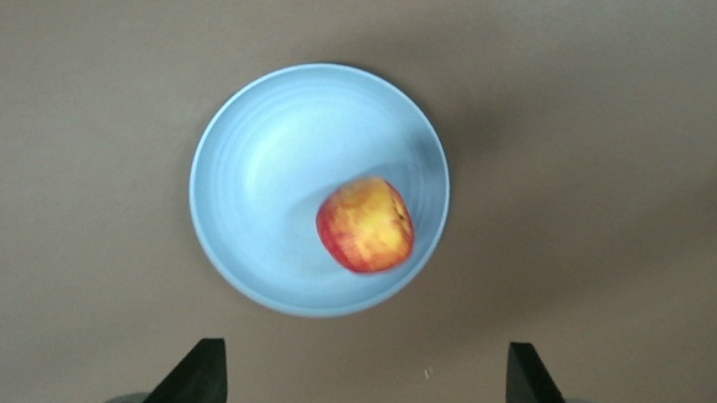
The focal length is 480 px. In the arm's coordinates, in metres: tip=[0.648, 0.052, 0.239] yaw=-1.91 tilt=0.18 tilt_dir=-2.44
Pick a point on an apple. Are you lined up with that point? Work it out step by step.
Apple: pixel (364, 226)
Spot straight below the gripper: (344, 234)
Error right in the image ≈ 0.013 m
Error up in the image ≈ 0.006 m
Image right, in the arm's axes = (cos(yaw), sin(yaw)) = (cos(-1.91), sin(-1.91)) = (-0.333, -0.943)
Image up, in the arm's axes = (-sin(yaw), cos(yaw)) = (0.943, -0.333)
Move = error right · image right + error up · image up = 0.013 · (-0.333, -0.943) + 0.006 · (0.943, -0.333) = (0.001, -0.014) m
Target = tip + move = (0.648, 0.052) + (0.001, -0.014) = (0.649, 0.038) m
Distance to move = √(0.001² + (-0.014)²) = 0.014 m
Lined up (within 0.02 m)? 0.014 < 0.02, so yes
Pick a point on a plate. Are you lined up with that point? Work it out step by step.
Plate: pixel (248, 185)
Spot straight below the gripper: (344, 234)
Error right in the image ≈ -0.074 m
Error up in the image ≈ 0.028 m
Image right, in the arm's axes = (cos(yaw), sin(yaw)) = (cos(-1.91), sin(-1.91)) = (-0.333, -0.943)
Image up, in the arm's axes = (-sin(yaw), cos(yaw)) = (0.943, -0.333)
Move = error right · image right + error up · image up = -0.074 · (-0.333, -0.943) + 0.028 · (0.943, -0.333) = (0.051, 0.060) m
Target = tip + move = (0.648, 0.052) + (0.051, 0.060) = (0.699, 0.112) m
Distance to move = √(0.051² + 0.060²) = 0.079 m
Lined up (within 0.02 m)? 0.079 ≥ 0.02, so no
